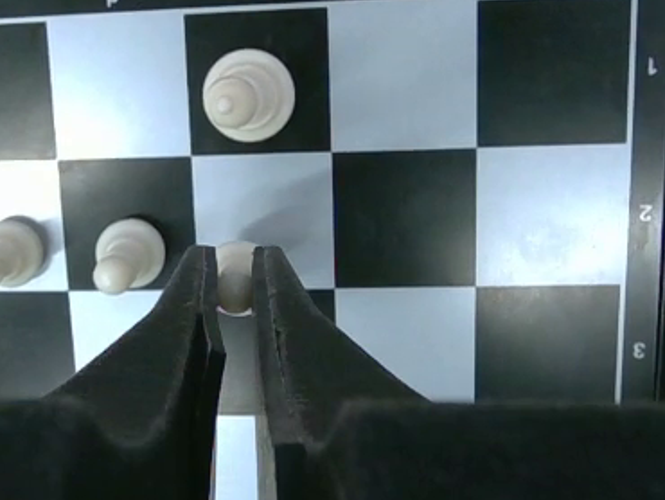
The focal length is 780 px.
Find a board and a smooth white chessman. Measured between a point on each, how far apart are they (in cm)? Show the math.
Board: at (466, 189), depth ≈ 17.2 cm
Smooth white chessman: at (248, 81), depth ≈ 16.6 cm
Difference across the image ≈ 5.3 cm
Depth difference = 17.2 - 16.6 = 0.6 cm
Total distance = √(difference across the image² + depth difference²) = √(5.3² + 0.6²) = 5.3 cm
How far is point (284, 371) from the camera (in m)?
0.087
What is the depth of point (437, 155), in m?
0.172
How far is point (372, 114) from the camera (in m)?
0.172
